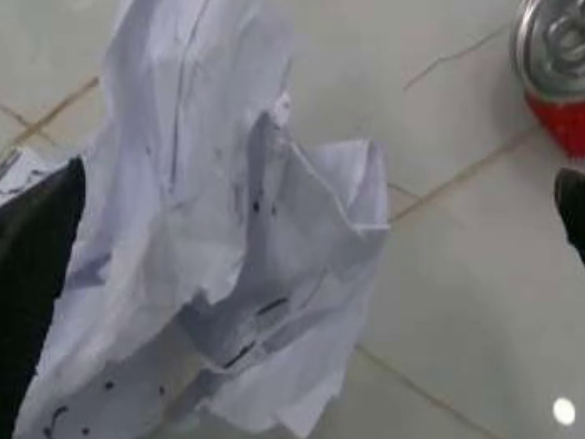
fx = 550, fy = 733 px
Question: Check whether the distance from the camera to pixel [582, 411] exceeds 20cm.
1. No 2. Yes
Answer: 1

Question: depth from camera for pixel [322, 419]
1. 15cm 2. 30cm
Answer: 1

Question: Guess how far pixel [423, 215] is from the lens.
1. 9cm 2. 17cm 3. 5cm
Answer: 2

